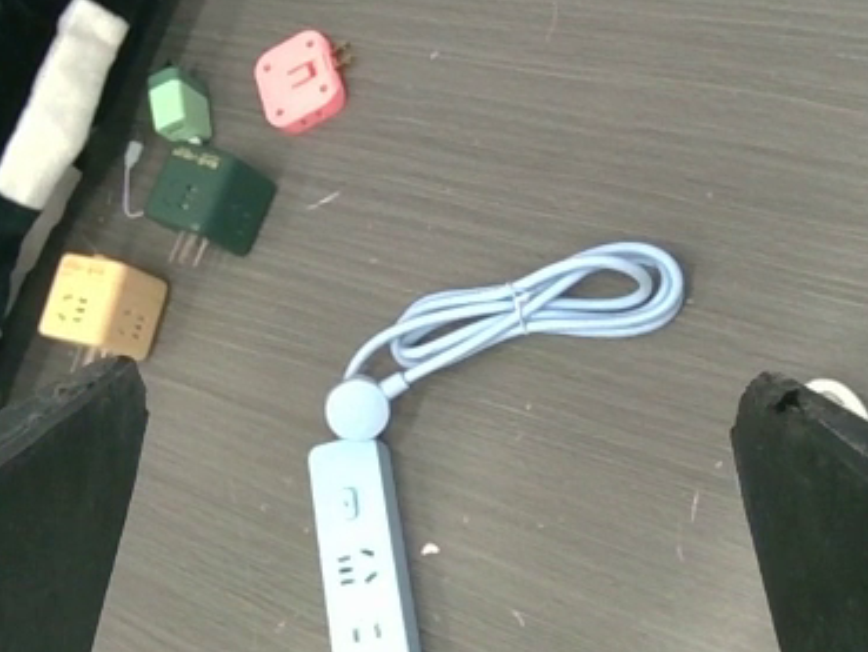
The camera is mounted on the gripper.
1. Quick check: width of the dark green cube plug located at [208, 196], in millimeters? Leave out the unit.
74
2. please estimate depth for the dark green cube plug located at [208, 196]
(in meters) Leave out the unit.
0.656
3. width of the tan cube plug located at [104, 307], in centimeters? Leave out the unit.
7.2
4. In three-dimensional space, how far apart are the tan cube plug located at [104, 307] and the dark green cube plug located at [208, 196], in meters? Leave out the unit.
0.100
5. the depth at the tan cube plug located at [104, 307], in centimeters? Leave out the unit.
66.2
